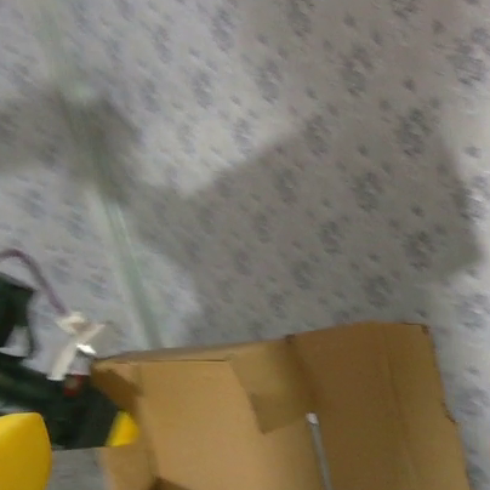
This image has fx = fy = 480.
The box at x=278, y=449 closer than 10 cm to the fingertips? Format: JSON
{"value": false}
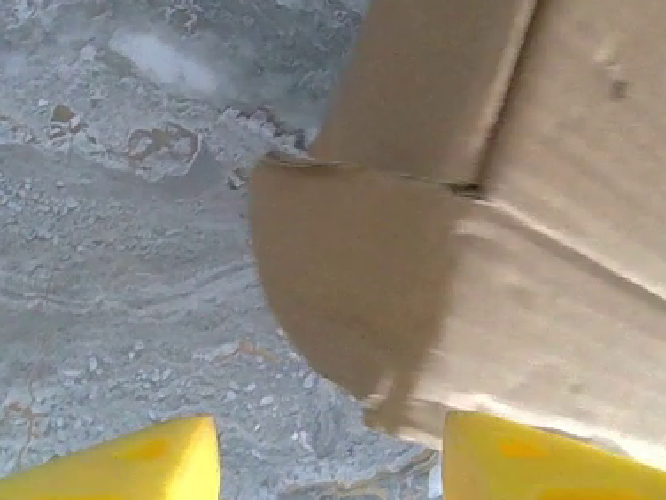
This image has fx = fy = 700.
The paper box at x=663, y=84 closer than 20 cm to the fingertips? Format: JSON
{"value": true}
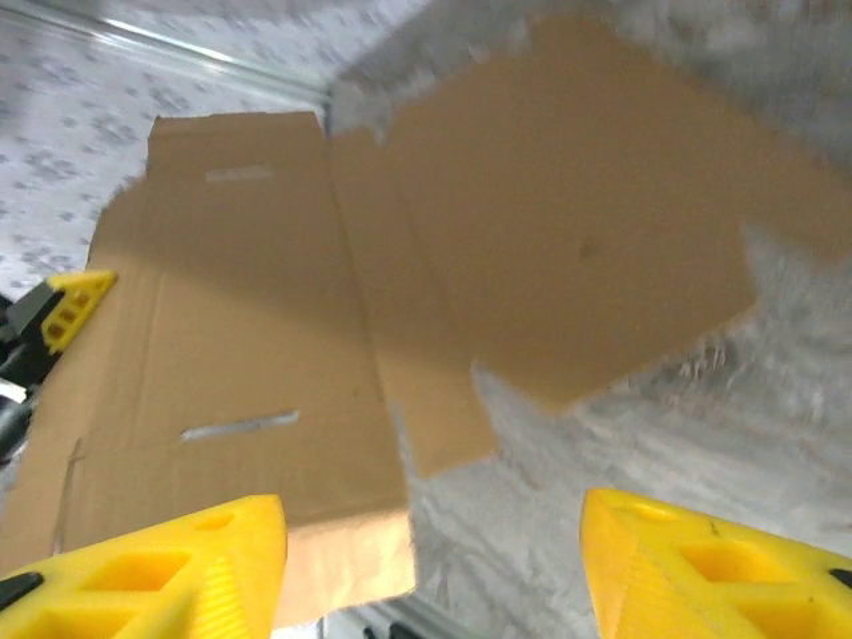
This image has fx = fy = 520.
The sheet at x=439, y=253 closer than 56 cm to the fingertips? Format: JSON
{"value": true}
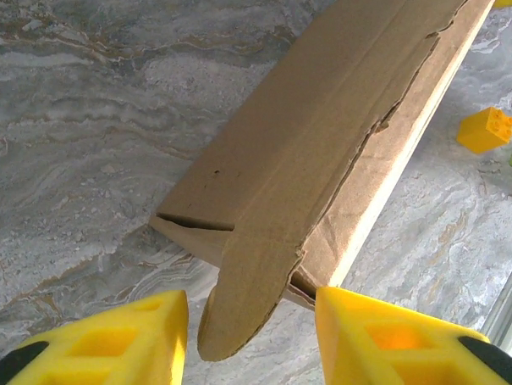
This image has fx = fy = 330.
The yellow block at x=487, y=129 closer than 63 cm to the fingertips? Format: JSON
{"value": true}
